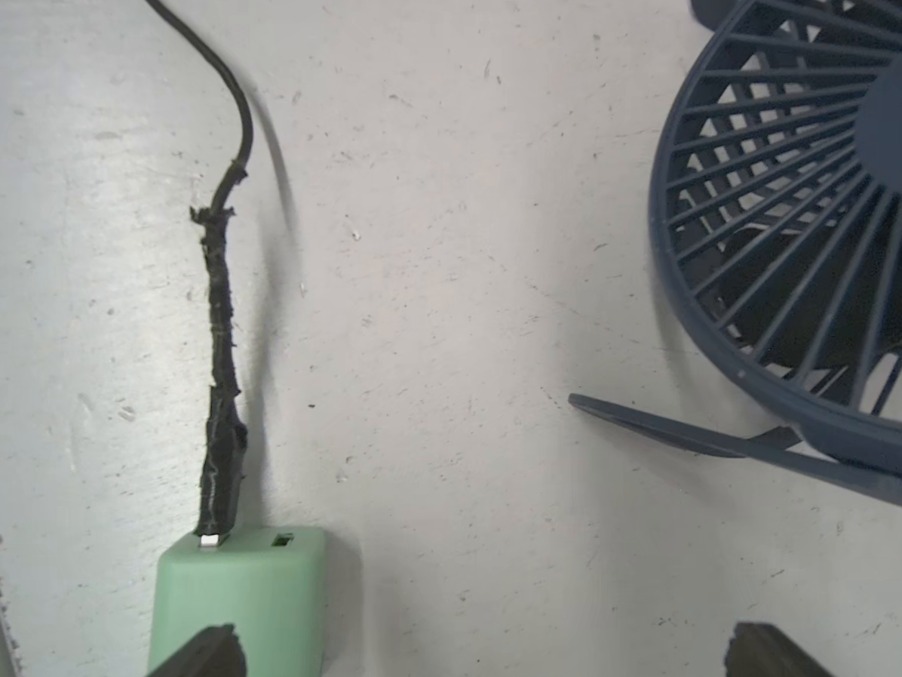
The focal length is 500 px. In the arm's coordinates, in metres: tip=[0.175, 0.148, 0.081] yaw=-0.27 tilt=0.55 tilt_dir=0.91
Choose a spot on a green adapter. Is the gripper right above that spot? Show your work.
Green adapter: at (250, 585)
Spot straight below the gripper: (412, 527)
Error right in the image ≈ -0.046 m
Error up in the image ≈ -0.004 m
Image right, in the arm's axes = (cos(yaw), sin(yaw)) = (cos(-0.27), sin(-0.27)) = (0.964, -0.267)
Image up, in the arm's axes = (-sin(yaw), cos(yaw)) = (0.267, 0.964)
Move = error right · image right + error up · image up = -0.046 · (0.964, -0.267) + (-0.004) · (0.267, 0.964) = (-0.045, 0.008) m
Target = tip + move = (0.175, 0.148) + (-0.045, 0.008) = (0.130, 0.156) m
Length of the move = √((-0.045)² + 0.008²) = 0.046 m
Lined up (within 0.02 m)? 0.046 ≥ 0.02, so no
